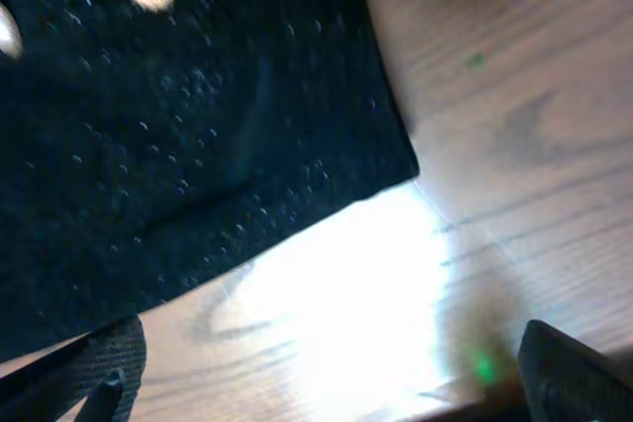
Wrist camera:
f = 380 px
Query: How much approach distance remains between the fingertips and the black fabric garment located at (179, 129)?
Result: Approx. 5.2 in.
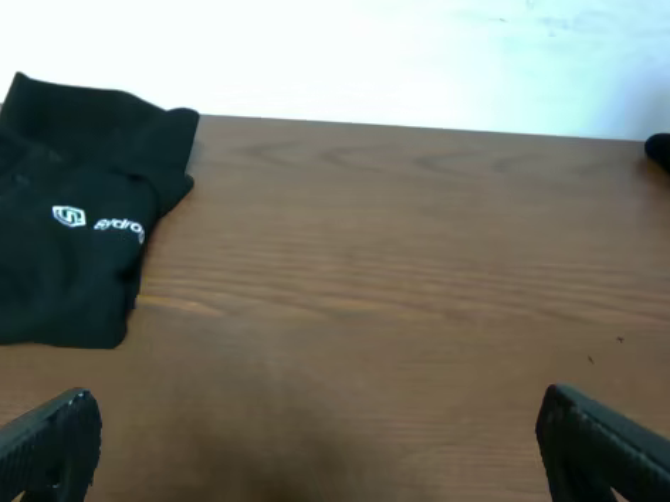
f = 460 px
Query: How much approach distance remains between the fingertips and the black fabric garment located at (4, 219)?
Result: Approx. 9.0 in.
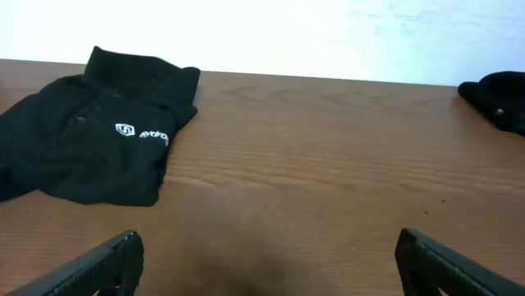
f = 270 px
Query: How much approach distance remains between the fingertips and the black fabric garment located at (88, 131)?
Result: Approx. 8.9 in.
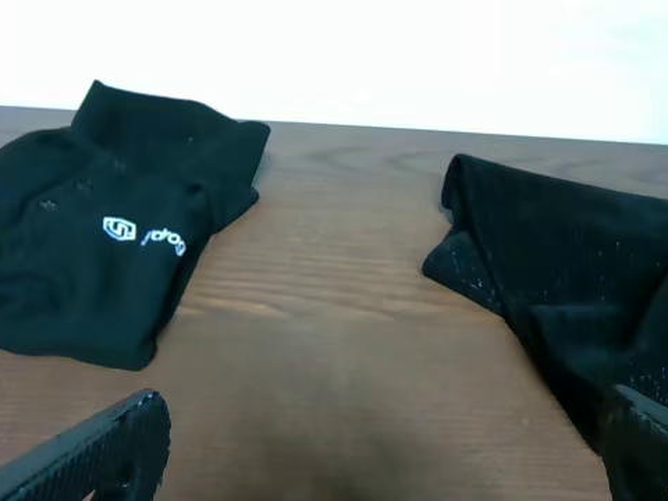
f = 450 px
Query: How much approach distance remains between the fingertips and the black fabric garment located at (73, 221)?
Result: Approx. 9.0 in.
